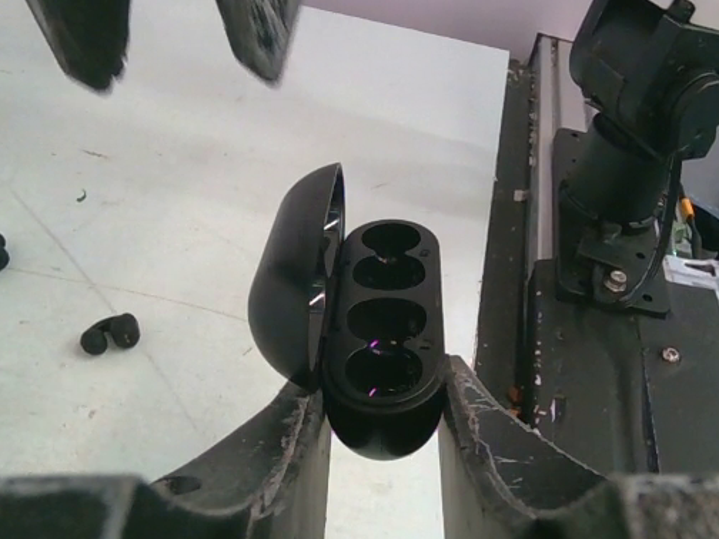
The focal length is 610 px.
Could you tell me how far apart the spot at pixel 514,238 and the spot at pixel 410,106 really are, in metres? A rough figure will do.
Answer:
Around 0.16 metres.
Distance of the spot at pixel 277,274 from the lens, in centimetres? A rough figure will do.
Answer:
Around 12 centimetres.
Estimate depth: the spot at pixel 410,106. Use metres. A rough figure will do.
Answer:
Around 0.52 metres.
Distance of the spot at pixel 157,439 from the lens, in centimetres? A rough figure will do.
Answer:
Around 27 centimetres.
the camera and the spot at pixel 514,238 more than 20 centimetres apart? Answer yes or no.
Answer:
Yes.
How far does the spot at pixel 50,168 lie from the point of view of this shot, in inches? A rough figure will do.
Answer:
Around 16 inches.
